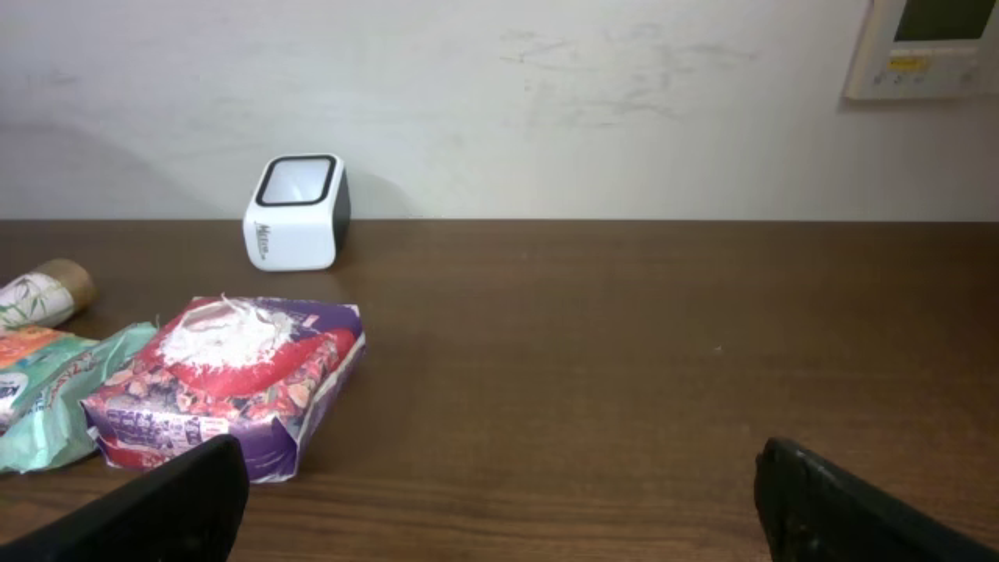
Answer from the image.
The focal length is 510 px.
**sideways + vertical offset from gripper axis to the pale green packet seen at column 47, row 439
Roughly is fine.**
Left by 25 centimeters; down by 13 centimeters

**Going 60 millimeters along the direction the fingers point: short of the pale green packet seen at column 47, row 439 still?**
Yep

